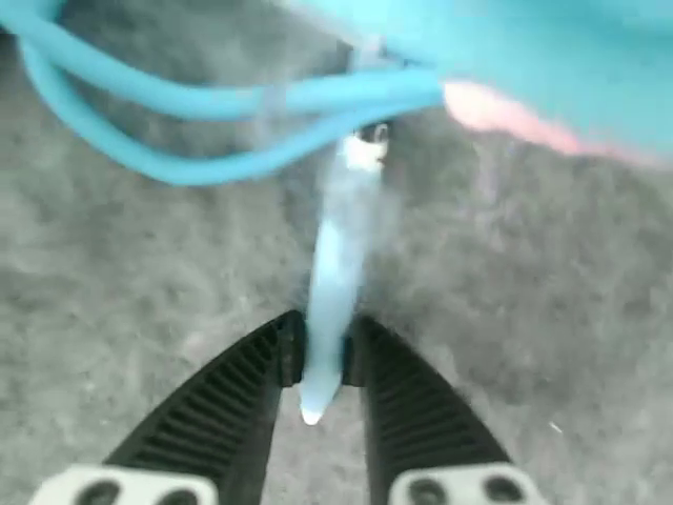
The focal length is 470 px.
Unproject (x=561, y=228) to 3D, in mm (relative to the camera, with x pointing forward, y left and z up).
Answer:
(111, -50, 6)

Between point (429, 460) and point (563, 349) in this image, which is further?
point (563, 349)

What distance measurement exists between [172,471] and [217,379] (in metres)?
0.024

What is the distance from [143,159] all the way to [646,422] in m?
0.144

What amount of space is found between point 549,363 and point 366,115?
78mm

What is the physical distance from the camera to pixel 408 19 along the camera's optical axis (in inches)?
3.84

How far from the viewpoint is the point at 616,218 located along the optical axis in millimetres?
110

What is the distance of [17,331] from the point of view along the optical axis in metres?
0.122

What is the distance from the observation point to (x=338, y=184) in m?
0.109

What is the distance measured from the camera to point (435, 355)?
122 mm

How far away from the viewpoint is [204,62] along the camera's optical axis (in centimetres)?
10.1

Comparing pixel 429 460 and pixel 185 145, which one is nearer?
pixel 429 460

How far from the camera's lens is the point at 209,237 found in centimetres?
11.3

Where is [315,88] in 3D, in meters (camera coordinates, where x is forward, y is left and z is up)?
(0.100, 0.006, 0.035)

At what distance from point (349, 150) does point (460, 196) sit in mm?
27

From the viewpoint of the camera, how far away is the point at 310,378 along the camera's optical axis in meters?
0.120
